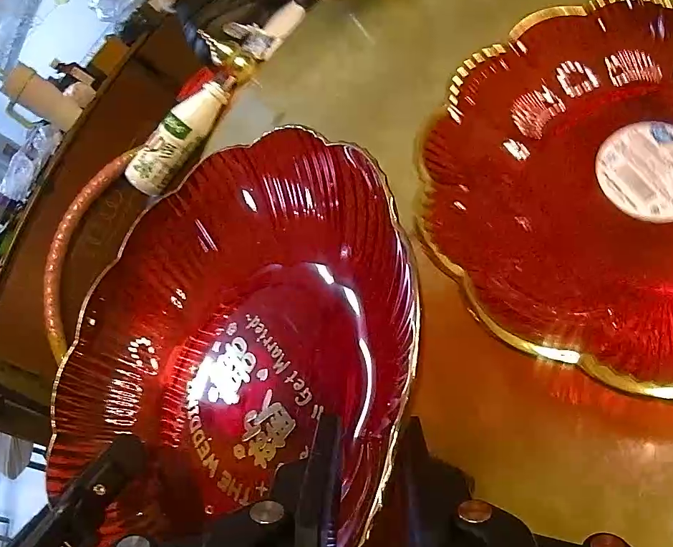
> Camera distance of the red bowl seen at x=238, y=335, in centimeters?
19.7 centimeters.
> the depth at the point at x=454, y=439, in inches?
6.1 inches.
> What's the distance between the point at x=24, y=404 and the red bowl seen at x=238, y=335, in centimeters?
110.5 centimeters.
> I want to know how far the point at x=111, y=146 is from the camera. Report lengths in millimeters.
1076 millimeters.
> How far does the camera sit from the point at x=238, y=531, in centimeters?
6.9 centimeters.
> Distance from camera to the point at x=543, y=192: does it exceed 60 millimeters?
Yes.
